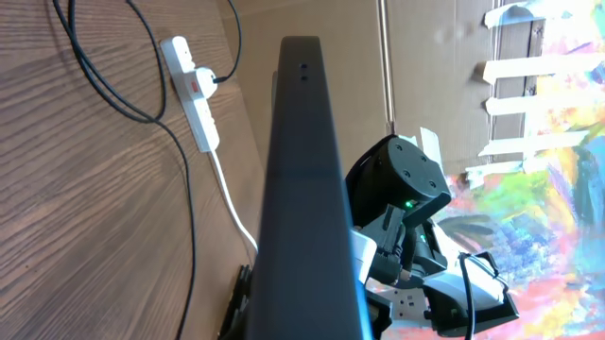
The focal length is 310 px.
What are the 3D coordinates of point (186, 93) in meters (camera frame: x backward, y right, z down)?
(-0.533, -0.203, -0.135)

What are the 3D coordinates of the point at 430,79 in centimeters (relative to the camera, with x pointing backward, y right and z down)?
(-89.9, 37.4, -26.7)

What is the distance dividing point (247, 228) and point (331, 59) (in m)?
0.52

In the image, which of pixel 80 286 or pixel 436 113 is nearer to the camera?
pixel 80 286

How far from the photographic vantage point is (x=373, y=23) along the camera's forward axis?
834 mm

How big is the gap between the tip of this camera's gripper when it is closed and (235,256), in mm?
622

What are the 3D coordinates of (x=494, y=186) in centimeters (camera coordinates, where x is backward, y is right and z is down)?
(-106.1, 66.5, 5.5)

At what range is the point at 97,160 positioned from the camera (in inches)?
13.15

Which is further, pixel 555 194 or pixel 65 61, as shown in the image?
pixel 555 194

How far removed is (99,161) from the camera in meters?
0.34

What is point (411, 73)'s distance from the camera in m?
0.89

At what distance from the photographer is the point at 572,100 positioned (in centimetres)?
92.0

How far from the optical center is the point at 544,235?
1.14 m

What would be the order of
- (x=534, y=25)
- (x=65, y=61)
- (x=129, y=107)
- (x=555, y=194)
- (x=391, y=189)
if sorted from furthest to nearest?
(x=555, y=194) → (x=534, y=25) → (x=129, y=107) → (x=65, y=61) → (x=391, y=189)

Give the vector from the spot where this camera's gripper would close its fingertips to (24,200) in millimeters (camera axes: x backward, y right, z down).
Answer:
(-155, -229, -9)

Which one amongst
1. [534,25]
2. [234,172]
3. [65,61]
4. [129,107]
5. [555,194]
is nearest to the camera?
[65,61]

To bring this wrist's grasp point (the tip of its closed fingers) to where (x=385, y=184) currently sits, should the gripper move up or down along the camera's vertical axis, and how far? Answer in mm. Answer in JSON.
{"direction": "up", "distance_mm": 23}

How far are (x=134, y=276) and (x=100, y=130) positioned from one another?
0.17 metres

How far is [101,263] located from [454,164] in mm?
1013

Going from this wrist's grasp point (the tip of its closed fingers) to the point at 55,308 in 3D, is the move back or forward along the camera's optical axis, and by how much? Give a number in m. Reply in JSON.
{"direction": "forward", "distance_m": 0.167}

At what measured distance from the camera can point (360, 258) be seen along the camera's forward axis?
15.2 centimetres

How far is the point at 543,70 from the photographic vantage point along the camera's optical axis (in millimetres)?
882

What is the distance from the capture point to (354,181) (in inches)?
10.07

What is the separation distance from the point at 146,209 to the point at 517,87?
102.8 cm

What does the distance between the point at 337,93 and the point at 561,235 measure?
39.58 inches

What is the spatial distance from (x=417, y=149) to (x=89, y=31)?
38.5 cm

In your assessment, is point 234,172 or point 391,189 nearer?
point 391,189
